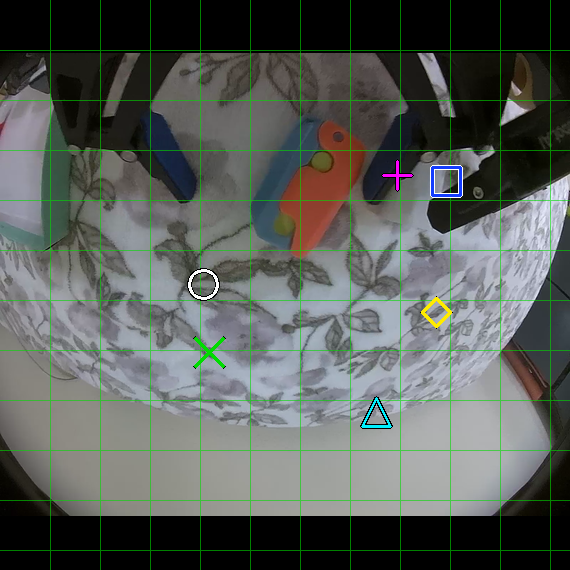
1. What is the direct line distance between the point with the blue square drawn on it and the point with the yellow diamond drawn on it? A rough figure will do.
14 centimeters
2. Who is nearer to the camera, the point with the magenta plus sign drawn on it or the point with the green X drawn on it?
the point with the magenta plus sign drawn on it
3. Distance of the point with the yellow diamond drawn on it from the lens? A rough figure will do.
19 centimeters
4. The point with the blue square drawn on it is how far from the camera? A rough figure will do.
12 centimeters
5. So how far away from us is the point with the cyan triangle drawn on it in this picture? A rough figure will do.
30 centimeters
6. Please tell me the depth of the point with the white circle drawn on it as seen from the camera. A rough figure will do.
14 centimeters
